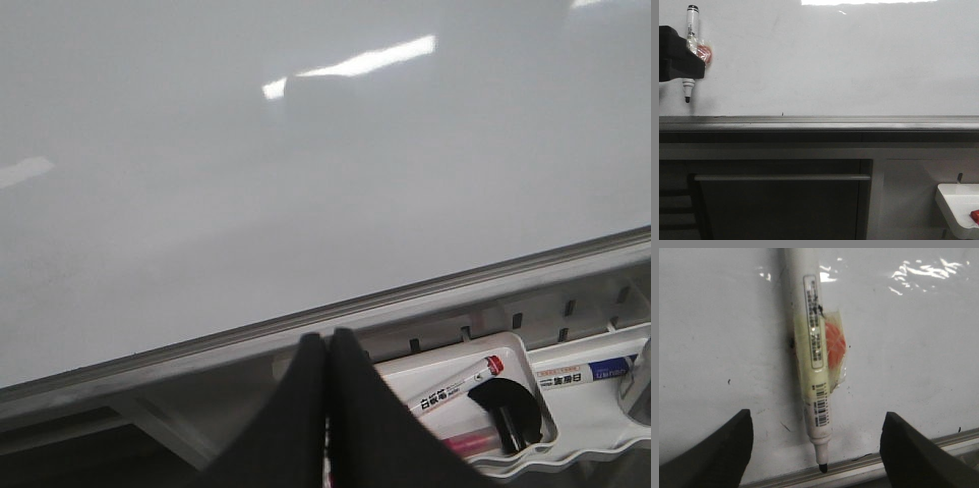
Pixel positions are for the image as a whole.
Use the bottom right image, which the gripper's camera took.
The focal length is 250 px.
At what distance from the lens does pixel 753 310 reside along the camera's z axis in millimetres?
133

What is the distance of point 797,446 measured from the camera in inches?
6.51

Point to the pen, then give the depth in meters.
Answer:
(813, 347), 0.122 meters

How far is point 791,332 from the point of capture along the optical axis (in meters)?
0.14

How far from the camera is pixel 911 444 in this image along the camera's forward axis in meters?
0.09

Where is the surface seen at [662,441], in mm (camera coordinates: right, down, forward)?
(-88, 47, 139)

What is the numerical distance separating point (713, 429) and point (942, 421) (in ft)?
0.55

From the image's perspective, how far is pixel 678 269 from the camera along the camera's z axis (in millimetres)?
119

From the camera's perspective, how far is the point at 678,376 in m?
0.13

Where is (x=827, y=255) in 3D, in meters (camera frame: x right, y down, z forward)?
(0.004, -0.057, 0.137)

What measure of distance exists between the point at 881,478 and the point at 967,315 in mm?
133

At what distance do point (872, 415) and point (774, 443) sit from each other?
0.07 meters

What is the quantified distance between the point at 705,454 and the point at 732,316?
0.08 m

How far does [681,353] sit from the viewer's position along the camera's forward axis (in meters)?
0.13

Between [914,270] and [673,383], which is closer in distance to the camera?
[673,383]

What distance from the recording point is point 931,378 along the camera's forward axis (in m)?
0.18

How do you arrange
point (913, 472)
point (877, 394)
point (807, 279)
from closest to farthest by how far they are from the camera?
1. point (913, 472)
2. point (807, 279)
3. point (877, 394)
